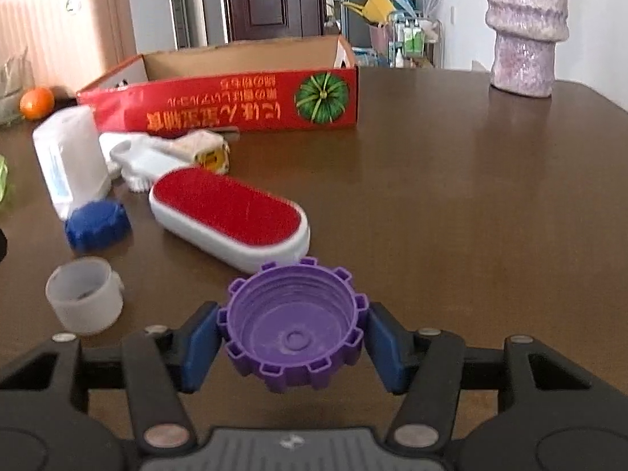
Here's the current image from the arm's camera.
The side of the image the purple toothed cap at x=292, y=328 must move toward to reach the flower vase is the right.
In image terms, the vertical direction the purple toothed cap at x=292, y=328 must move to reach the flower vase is up.
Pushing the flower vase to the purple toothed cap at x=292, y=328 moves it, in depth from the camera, closer
